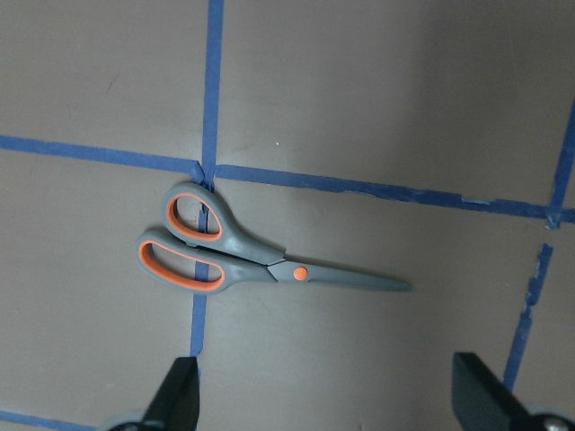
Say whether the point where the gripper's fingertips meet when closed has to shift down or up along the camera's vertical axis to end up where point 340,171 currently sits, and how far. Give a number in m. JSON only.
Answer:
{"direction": "up", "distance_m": 0.086}

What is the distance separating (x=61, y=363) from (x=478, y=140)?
1.130 feet

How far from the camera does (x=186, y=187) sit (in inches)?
10.97

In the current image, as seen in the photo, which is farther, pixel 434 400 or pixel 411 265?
pixel 434 400

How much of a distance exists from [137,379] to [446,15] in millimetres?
333

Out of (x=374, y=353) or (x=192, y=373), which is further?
(x=374, y=353)

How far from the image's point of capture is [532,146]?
0.26 metres

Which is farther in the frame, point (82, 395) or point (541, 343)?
point (82, 395)

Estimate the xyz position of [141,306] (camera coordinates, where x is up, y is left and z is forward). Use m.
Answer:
(-0.068, 0.111, 0.306)

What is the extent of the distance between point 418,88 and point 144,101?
175 mm

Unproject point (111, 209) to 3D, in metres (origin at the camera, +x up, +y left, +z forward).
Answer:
(0.004, 0.125, 0.290)

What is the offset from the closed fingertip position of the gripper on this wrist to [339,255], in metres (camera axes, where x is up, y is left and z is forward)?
(0.030, -0.021, 0.125)

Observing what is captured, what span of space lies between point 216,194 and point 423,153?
0.455 ft

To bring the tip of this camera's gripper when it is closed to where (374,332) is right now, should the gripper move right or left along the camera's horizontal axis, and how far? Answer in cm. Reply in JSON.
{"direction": "right", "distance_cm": 4.7}

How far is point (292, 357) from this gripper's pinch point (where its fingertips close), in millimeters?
154

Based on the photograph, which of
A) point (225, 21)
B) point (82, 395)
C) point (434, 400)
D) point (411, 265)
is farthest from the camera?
point (82, 395)

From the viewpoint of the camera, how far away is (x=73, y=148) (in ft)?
0.92

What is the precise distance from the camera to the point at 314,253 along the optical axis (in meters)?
0.29

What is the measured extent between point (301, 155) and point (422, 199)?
0.277 ft

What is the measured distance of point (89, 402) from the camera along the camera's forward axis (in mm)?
330

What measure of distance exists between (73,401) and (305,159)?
0.883 ft

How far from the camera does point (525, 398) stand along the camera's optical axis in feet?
0.99

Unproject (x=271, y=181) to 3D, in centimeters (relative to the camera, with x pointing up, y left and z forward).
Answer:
(2.2, 1.3, 27.7)

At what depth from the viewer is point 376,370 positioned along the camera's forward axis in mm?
304

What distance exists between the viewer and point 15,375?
330 millimetres

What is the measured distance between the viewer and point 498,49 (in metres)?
0.25

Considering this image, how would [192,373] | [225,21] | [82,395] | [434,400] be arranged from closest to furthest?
1. [192,373]
2. [225,21]
3. [434,400]
4. [82,395]
